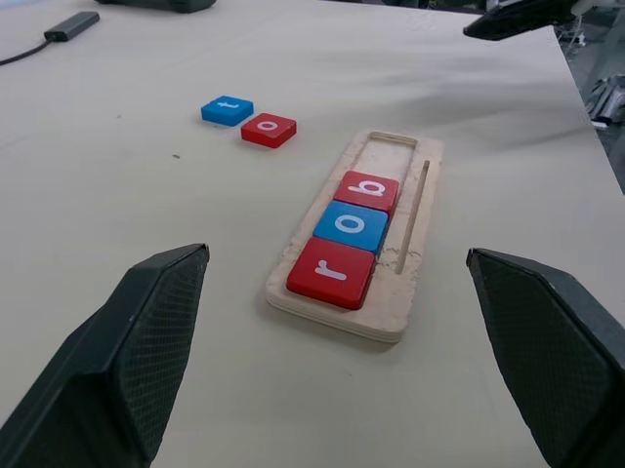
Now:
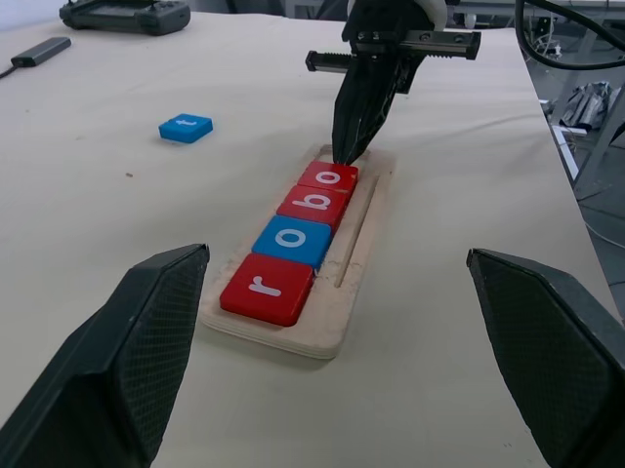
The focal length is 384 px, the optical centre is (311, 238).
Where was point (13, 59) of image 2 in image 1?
[45, 34]
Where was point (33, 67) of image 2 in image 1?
[66, 42]
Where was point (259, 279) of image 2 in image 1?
[324, 263]
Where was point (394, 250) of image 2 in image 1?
[444, 239]
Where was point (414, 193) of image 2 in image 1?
[460, 184]
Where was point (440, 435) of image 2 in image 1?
[507, 419]
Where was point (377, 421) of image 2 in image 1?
[445, 404]
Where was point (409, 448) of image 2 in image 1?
[478, 430]
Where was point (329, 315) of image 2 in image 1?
[393, 301]
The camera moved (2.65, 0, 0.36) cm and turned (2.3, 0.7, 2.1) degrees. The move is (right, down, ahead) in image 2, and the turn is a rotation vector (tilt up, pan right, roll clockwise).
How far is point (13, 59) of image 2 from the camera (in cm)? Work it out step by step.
Same point in image 1: (45, 34)
Lens distortion: too large to triangulate
Depth ≈ 44.8 cm
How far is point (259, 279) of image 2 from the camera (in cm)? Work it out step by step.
Same point in image 1: (324, 263)
Lens distortion: small
With the camera's turn undone = (324, 263) rotated by (-2.3, -0.7, -2.1) degrees = (321, 278)
Shift in x = 321 − 259 = 62 px
Pixels from centre = 321 − 311 = 10 px
Depth = (focal length × move right − pixels from centre × move ahead) / shift = (384 × 2.65 − 10 × 0.36) / 62 = (1017.6 − 3.6) / 62 = 1014 / 62 = 16.4 cm
